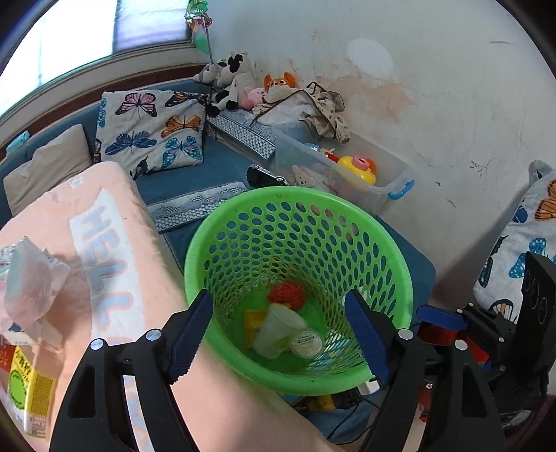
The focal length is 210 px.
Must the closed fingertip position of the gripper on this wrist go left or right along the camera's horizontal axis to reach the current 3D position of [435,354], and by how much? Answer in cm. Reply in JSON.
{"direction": "right", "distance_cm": 6.3}

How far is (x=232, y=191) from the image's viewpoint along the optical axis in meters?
0.796

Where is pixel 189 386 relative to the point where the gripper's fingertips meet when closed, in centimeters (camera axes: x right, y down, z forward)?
(-7.6, 9.5, 1.1)

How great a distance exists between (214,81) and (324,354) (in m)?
1.333

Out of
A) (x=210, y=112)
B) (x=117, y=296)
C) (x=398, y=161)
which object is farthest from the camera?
(x=210, y=112)

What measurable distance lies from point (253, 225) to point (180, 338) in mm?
256

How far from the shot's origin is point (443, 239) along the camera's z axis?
2.086 ft

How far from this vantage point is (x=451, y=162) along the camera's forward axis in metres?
0.508

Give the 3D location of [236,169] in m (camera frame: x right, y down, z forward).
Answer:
(-0.182, -0.302, 0.915)

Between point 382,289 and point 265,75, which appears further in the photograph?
point 265,75

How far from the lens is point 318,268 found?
39.9cm

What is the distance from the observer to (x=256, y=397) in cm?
14.8

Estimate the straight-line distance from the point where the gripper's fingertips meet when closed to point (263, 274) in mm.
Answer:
300

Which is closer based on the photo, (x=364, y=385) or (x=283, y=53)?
(x=364, y=385)

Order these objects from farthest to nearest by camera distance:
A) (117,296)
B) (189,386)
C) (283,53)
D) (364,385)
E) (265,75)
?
(265,75), (283,53), (364,385), (117,296), (189,386)

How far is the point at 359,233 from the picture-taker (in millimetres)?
313

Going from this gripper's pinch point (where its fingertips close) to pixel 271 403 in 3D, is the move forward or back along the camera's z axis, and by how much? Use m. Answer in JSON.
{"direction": "forward", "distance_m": 0.020}

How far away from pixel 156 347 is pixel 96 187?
0.391m

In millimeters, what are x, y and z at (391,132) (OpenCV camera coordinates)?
(416, -378, 634)

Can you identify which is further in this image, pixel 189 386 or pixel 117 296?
pixel 117 296

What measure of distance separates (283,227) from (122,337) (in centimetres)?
28.3

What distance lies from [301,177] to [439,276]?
0.696 meters

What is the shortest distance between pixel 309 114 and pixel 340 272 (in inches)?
26.33

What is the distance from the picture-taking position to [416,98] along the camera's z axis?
492 millimetres

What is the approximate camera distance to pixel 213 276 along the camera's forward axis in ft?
0.860

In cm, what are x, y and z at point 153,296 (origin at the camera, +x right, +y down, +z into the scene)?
(-12.9, 6.2, 19.1)

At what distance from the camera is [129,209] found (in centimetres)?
26.3
